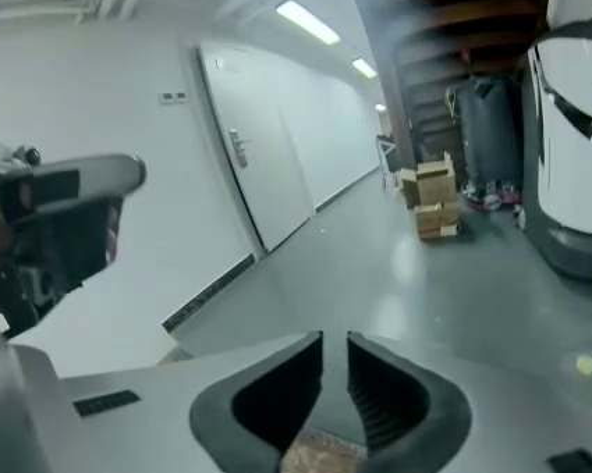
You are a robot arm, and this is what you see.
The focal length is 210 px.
Looking at this photo, would you say the spot at (496, 324) is nearer to the camera than the spot at (155, 342)? (Y/N) -> Y.
Find the depth of the spot at (165, 310). (Unit: inches) -> Its depth is about 49.8 in.
I want to know how far the spot at (393, 54) is from the camera. (Unit: inches) -> It's about 48.2 in away.
How far into the scene is the spot at (465, 95), counting from the camera? (Unit: inches) -> I'd estimate 41.0 in.
Which of the spot at (336, 386) and the spot at (371, 93) is at the greater distance from the camera? -> My answer is the spot at (371, 93).
For the log: distance between the spot at (371, 93) and the spot at (393, 54)? (Unit: inches) -> 181.4 in or so.
